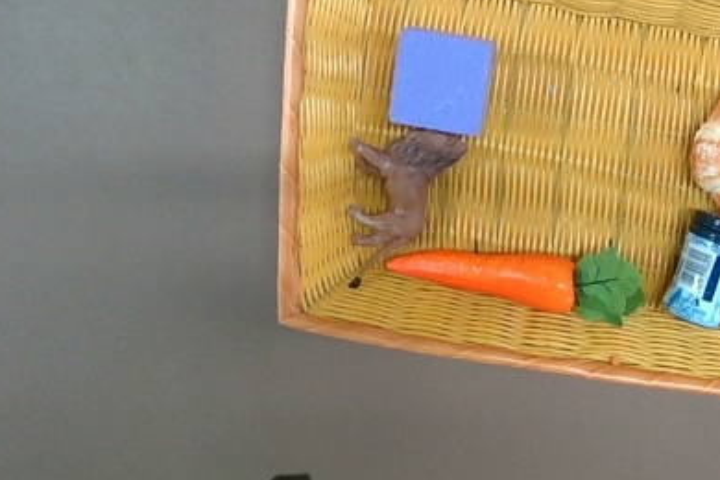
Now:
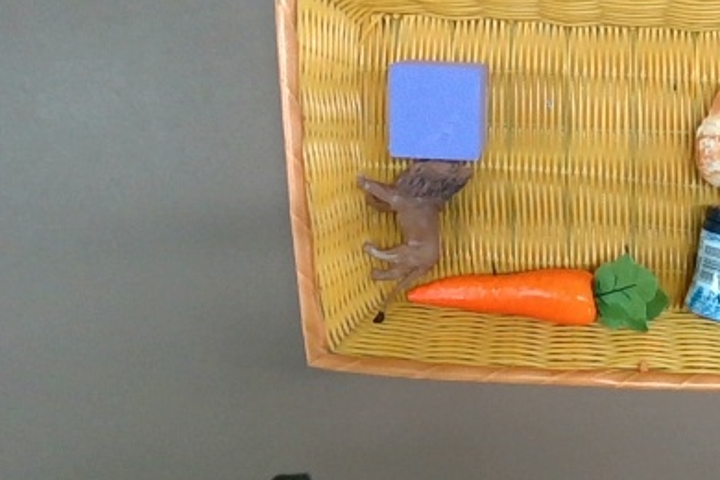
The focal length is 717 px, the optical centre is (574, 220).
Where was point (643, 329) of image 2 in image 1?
[618, 323]
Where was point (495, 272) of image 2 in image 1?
[477, 250]
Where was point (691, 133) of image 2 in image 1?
[688, 136]
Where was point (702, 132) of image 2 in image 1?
[700, 136]
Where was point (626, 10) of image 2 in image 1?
[641, 6]
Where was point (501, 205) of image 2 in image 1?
[491, 185]
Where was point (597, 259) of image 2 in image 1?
[580, 249]
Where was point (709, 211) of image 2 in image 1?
[697, 215]
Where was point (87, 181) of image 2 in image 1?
[64, 108]
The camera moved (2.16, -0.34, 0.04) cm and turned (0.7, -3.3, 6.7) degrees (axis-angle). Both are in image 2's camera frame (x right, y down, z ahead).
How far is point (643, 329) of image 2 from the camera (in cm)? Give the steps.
In image 1: (618, 323)
Lens distortion: small
Without the rotation = (618, 323) rotated by (-0.7, 3.3, -6.7) degrees = (672, 324)
Parallax in x = 672 - 643 = 29 px
Pixels from centre = 672 - 574 = 98 px
Depth = (focal length * move right - pixels from centre * move ahead) / parallax = (717 * 2.16 - 98 * 0.04) / 29 = (1548.72 - 3.92) / 29 = 1544.8 / 29 = 53.3 cm
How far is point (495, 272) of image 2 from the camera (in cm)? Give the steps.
In image 1: (477, 250)
Lens distortion: small
Without the rotation = (477, 250) rotated by (-0.7, 3.3, -6.7) degrees = (523, 267)
Parallax in x = 523 - 495 = 28 px
Pixels from centre = 523 - 574 = -51 px
Depth = (focal length * move right - pixels from centre * move ahead) / parallax = (717 * 2.16 - (-51) * 0.04) / 28 = (1548.72 - (-2.04)) / 28 = 1550.76 / 28 = 55.4 cm
